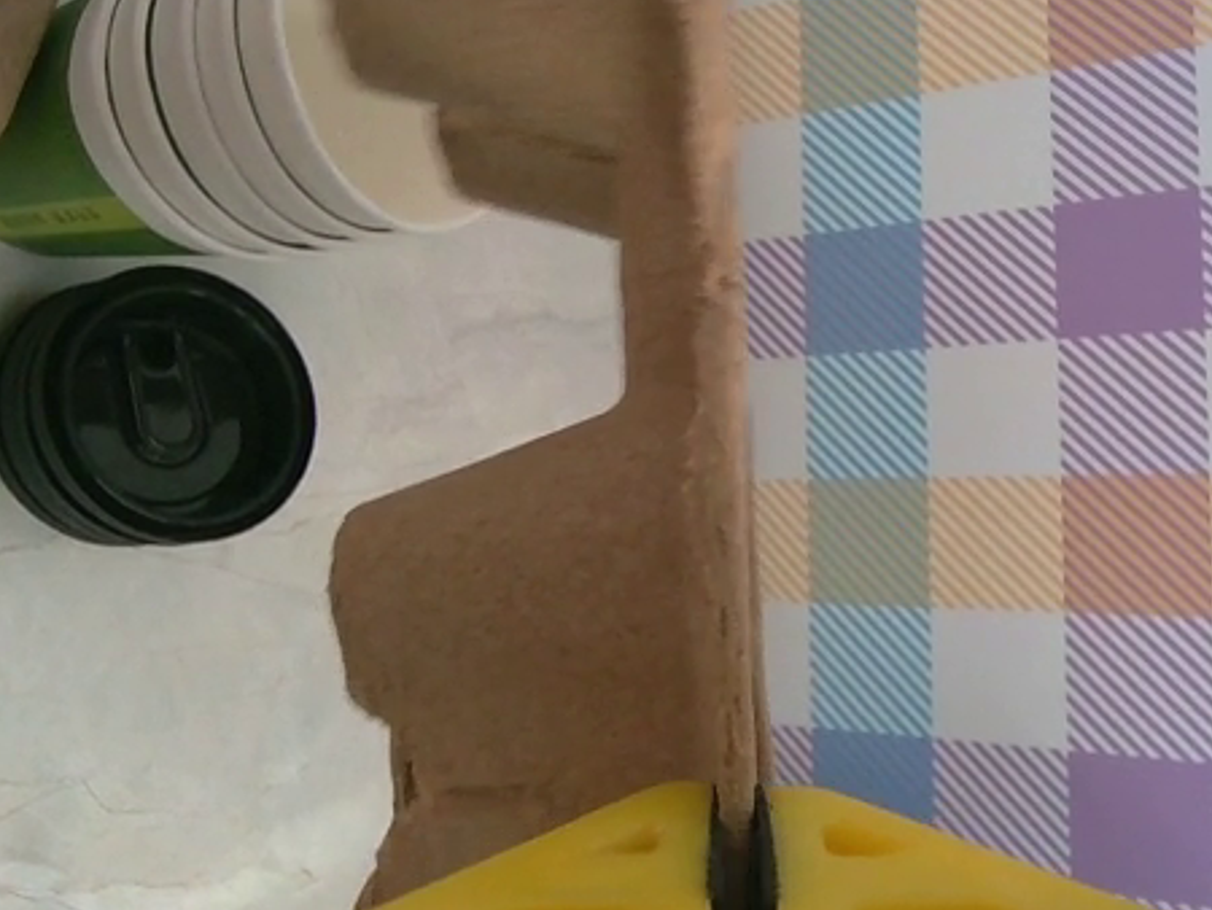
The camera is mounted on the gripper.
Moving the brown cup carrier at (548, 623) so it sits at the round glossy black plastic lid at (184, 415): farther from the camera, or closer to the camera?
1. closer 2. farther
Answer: 2. farther
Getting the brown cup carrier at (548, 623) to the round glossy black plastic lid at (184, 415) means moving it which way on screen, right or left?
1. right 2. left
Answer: 2. left
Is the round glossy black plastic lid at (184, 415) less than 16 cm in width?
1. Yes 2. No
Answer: 1. Yes
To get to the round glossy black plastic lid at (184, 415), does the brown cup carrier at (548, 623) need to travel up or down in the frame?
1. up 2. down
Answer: 1. up
